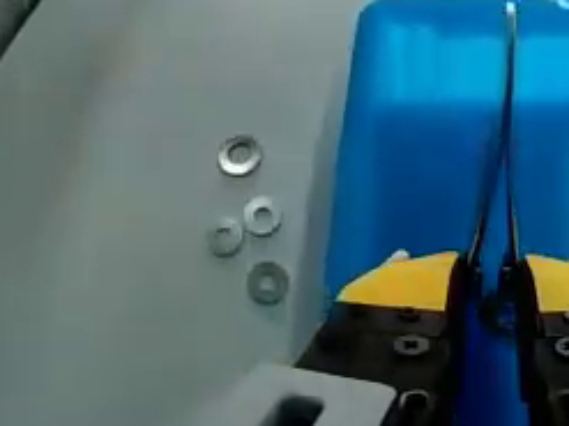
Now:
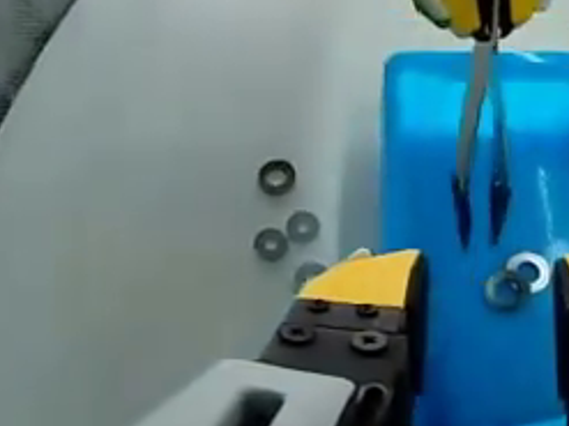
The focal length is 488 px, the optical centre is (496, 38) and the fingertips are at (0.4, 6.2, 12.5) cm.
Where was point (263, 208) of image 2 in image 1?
[225, 190]
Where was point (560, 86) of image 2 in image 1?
out of view
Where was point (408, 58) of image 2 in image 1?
[395, 5]
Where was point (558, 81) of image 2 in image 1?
out of view
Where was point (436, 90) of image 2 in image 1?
[431, 47]
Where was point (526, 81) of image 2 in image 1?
[549, 37]
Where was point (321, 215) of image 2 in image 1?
[291, 200]
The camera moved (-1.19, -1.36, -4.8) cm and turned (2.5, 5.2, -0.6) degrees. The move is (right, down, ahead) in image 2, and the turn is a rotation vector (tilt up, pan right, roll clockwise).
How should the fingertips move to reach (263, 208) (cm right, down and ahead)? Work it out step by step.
In image 1: (225, 190)
Lens distortion: large, but it has little effect on this depth
Corrected for the turn = (225, 190) rotated by (-2.5, -5.2, 0.6) degrees = (157, 220)
Parallax in x = 157 - 263 = -106 px
Pixels from centre = 157 - 496 = -339 px
Depth = (focal length * move right - pixels from centre * move ahead) / parallax = (488 * (-1.19) - (-339) * (-4.8)) / (-106) = (-580.72 - 1627.2) / (-106) = -2207.92 / (-106) = 20.8 cm
Right of the camera ≈ -11.3 cm
Down from the camera ≈ 8.3 cm
From the fingertips = (right, down, depth) - fingertips = (-11.3, 8.3, 20.8) - (0.4, 6.2, 12.5) = (-11.7, 2.1, 8.3) cm
Between the fingers? no
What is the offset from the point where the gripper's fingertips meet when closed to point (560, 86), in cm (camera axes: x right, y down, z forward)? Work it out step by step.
In image 1: out of view, so can't triangulate
Estimated depth ≈ 23.9 cm
Right of the camera = (x - centre x) * depth / focal length = (560 - 496) * 23.9 / 488 = 3.1 cm
Down from the camera = (y - centre y) * depth / focal length = (86 - 38) * 23.9 / 488 = 2.4 cm
From the fingertips = (right, down, depth) - fingertips = (3.1, 2.4, 23.9) - (0.4, 6.2, 12.5) = (2.7, -3.8, 11.4) cm
Between the fingers? no
